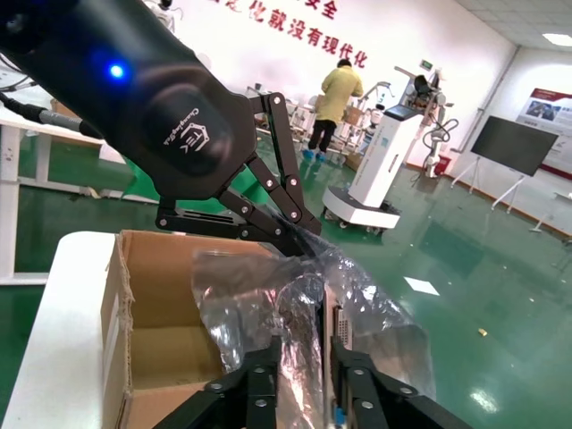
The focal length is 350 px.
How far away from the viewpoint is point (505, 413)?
1.725m

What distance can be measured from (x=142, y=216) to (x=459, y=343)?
7.154 feet

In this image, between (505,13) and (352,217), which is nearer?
(352,217)

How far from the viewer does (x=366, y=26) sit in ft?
18.164

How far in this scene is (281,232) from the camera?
0.239 meters

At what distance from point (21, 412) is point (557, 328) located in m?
3.558

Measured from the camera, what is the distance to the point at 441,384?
1.753 metres

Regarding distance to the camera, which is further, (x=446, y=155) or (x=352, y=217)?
(x=446, y=155)

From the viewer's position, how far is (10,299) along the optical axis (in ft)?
4.503

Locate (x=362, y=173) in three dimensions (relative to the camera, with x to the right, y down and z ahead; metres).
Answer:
(0.680, -0.393, 3.203)

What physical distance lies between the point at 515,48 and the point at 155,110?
8.494 meters

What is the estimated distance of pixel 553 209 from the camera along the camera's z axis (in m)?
5.816

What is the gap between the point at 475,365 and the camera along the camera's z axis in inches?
78.86

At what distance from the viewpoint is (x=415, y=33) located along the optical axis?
588.7 centimetres

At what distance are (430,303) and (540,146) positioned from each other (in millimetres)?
4915

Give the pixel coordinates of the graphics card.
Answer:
(339, 333)

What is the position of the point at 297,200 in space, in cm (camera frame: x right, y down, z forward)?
(0.6, -1.1, 23.4)

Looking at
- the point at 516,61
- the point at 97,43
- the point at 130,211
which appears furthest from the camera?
the point at 516,61
